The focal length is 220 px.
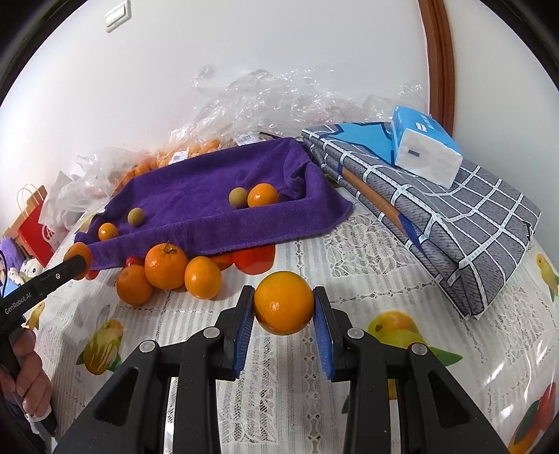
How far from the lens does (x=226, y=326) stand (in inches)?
3.30

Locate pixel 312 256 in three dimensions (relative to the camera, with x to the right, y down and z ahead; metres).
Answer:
(0.025, 0.016, 0.187)

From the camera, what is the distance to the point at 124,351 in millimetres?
129

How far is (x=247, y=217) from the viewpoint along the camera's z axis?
0.187 m

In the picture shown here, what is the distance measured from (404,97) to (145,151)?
2.213 ft

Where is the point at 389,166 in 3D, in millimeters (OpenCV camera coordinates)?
(122, -82, 217)

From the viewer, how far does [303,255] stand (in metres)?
0.189

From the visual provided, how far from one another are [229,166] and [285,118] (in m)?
0.163

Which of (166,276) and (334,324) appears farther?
(166,276)

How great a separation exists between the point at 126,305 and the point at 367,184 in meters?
0.277

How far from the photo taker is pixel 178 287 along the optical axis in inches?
6.73

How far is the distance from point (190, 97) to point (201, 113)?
0.058 m

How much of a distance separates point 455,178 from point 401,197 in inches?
5.21

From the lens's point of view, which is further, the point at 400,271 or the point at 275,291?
the point at 400,271

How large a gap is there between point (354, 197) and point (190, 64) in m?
0.485

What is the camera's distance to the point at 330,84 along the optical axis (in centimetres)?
38.4

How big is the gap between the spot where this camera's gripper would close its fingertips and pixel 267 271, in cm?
5.5

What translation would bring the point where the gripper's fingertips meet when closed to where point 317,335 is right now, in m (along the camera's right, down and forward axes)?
(0.015, 0.010, -0.035)

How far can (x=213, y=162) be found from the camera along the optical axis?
0.346 metres

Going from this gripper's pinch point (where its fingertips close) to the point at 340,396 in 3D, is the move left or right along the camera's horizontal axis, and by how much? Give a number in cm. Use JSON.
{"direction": "right", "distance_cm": 3.2}

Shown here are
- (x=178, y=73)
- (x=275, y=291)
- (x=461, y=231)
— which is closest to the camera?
(x=275, y=291)

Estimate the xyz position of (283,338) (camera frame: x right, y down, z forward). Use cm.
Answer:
(0.0, 6.9, 13.6)

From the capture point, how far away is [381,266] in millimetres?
168

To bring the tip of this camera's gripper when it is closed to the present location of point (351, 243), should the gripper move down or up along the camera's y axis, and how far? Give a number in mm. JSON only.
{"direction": "up", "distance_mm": 32}

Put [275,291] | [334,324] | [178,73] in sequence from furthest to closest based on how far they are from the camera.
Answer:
[178,73] > [275,291] > [334,324]

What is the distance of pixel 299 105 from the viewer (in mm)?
396
